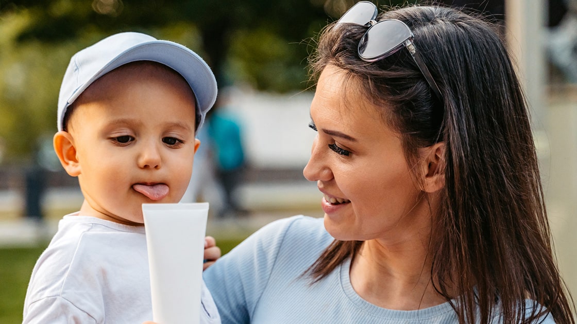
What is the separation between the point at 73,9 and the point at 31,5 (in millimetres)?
830

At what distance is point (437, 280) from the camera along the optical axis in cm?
195

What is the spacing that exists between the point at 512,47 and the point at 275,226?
6.41ft

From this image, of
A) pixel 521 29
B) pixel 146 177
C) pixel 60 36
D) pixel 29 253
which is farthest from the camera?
pixel 60 36

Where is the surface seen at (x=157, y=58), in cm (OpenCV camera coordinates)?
(-36, -29, 190)

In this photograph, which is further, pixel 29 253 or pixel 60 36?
pixel 60 36

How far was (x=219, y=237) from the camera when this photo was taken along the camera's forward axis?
8.74m

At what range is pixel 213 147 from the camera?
34.0 feet

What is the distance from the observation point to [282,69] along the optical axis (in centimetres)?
1806

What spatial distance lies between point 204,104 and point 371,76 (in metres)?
0.52

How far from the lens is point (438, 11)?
2.03 metres

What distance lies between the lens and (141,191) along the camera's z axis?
1830 millimetres

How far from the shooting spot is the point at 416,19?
1972 mm

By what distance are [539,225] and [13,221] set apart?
1121 centimetres

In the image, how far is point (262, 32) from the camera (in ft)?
36.9

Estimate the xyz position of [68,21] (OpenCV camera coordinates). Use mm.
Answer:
(-3137, -2007, 9781)

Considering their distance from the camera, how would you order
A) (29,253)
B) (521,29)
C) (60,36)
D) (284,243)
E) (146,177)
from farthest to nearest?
(60,36), (29,253), (521,29), (284,243), (146,177)

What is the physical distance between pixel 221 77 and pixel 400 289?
9.41 metres

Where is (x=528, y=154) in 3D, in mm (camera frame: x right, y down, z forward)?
(702, -22, 2006)

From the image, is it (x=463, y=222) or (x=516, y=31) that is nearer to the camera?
(x=463, y=222)

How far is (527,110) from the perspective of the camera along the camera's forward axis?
2041 mm

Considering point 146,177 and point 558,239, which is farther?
point 558,239

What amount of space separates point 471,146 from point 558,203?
2582 millimetres
